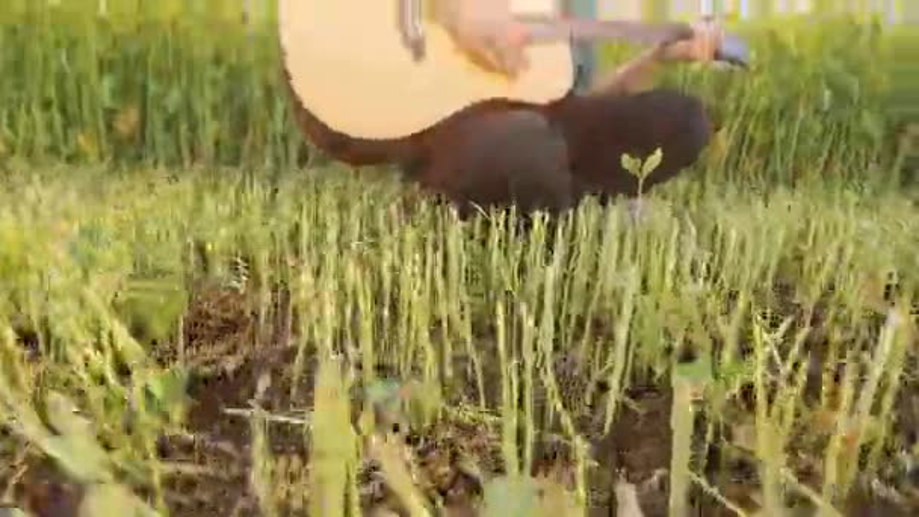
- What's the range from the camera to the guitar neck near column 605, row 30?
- 144.9 in.
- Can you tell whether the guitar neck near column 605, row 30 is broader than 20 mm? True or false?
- True.
